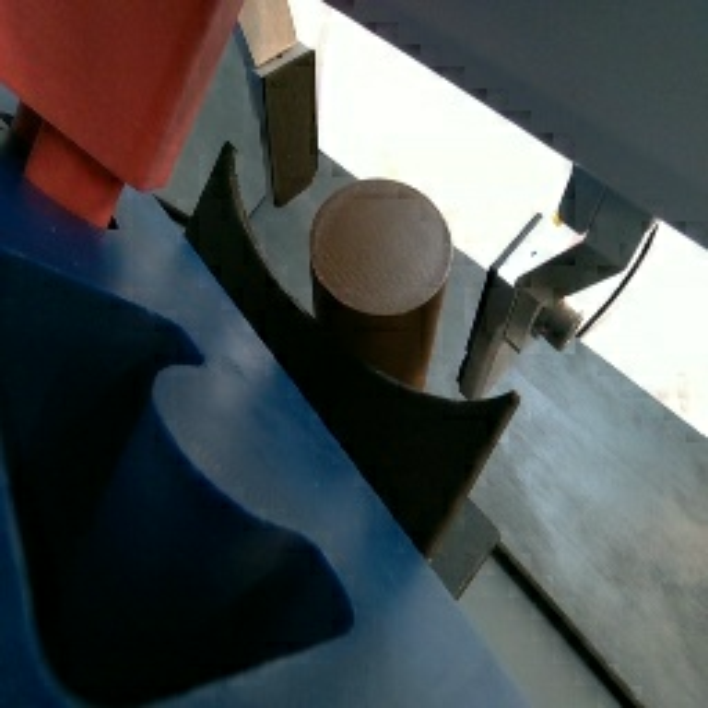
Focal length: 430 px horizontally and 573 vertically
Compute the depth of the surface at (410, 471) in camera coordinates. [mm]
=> 101
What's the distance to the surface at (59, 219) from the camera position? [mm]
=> 74
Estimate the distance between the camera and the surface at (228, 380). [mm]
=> 71
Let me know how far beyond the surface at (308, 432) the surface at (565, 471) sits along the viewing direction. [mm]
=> 252
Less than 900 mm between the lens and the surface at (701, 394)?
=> yes
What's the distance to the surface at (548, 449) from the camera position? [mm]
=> 341
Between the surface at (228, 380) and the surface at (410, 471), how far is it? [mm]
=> 49
